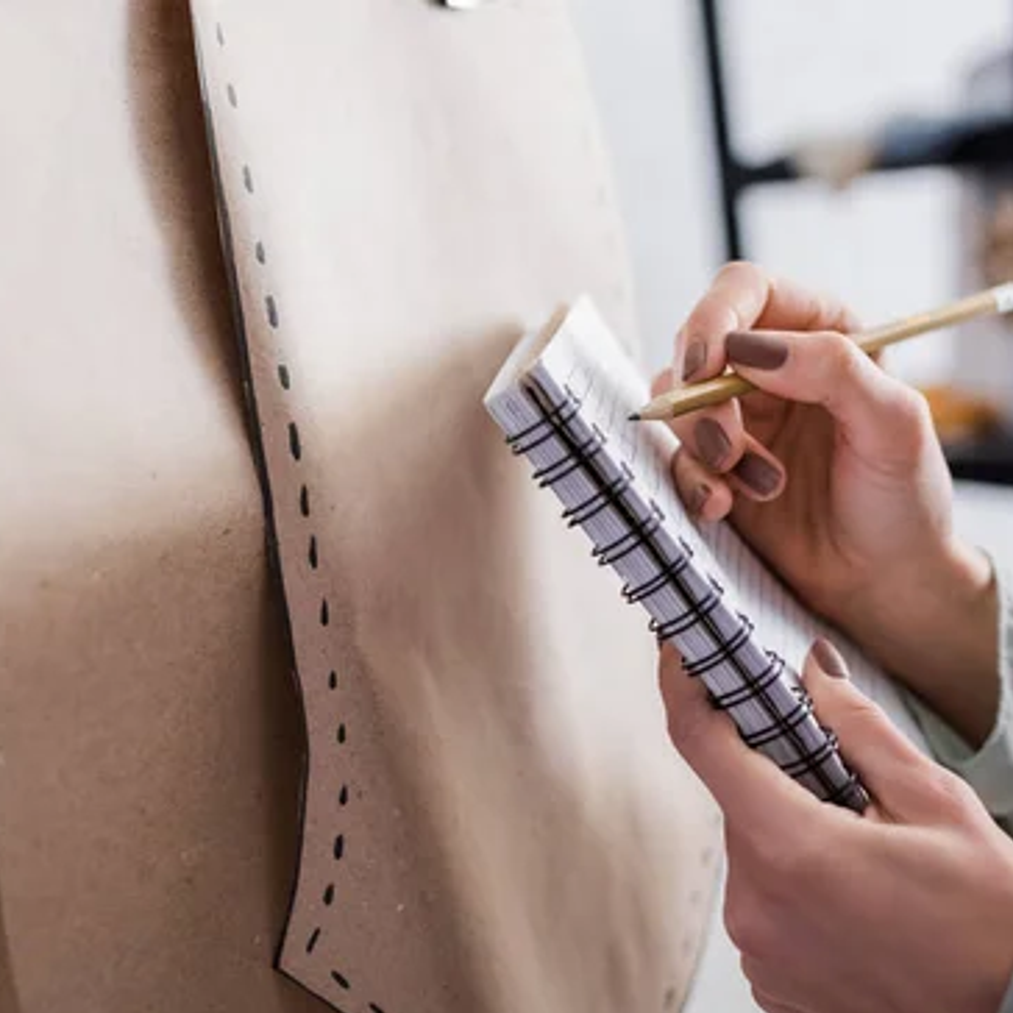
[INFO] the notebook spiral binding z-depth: 569 mm
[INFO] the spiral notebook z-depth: 564 mm
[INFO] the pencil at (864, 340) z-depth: 666 mm
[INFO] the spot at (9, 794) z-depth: 511 mm
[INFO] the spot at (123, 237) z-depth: 540 mm
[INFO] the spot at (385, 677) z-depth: 590 mm
